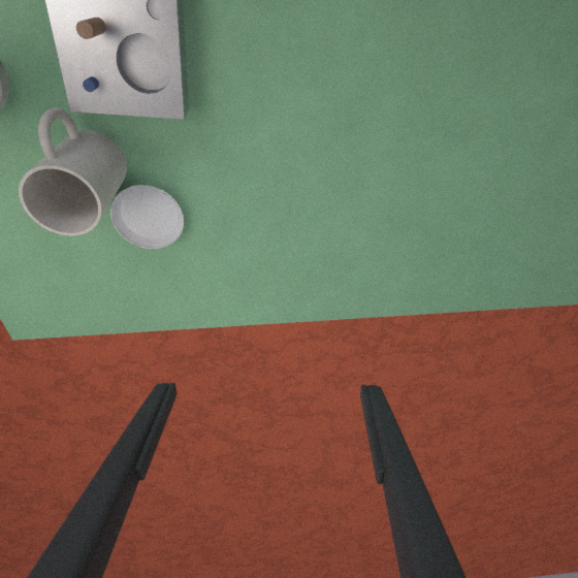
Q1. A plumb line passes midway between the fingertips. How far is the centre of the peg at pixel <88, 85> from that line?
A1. about 157 mm

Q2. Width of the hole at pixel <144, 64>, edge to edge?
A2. about 52 mm

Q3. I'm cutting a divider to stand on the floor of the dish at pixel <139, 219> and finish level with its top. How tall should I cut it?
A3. about 12 mm

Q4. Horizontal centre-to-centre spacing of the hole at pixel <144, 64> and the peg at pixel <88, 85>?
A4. about 55 mm

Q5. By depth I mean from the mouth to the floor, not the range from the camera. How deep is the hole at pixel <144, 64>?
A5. about 17 mm

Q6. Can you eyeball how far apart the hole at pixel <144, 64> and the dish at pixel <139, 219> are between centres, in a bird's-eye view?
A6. about 183 mm

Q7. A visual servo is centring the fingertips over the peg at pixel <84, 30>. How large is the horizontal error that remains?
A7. about 155 mm

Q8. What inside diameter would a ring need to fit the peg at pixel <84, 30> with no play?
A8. about 13 mm

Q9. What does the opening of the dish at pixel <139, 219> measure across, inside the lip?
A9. about 88 mm

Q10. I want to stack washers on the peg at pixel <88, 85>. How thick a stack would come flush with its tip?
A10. about 15 mm

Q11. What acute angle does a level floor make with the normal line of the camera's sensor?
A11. about 52°

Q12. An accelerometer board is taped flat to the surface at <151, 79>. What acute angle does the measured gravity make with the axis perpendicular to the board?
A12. about 0°

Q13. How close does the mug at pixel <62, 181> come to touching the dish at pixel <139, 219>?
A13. about 4 mm

